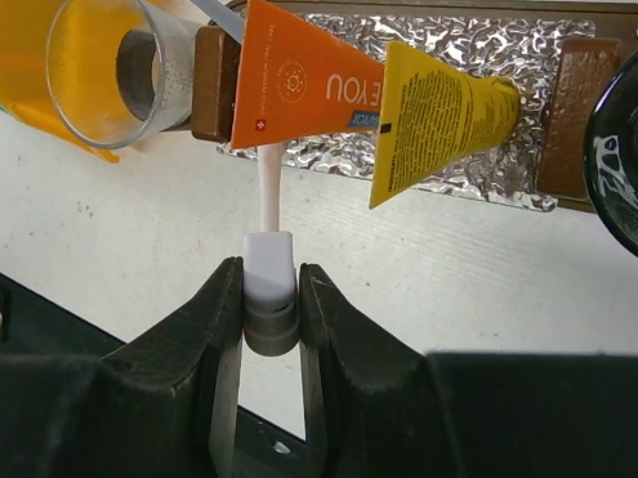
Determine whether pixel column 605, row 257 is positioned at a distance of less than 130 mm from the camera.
no
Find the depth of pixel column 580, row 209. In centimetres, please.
Roughly 26.7 cm from the viewpoint.
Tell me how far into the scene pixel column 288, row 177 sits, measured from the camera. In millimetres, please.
367 mm.
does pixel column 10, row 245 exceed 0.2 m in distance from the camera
yes
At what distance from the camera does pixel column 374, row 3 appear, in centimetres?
Looks like 28.5 cm.
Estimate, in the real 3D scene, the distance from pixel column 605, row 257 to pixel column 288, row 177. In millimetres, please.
~203 mm
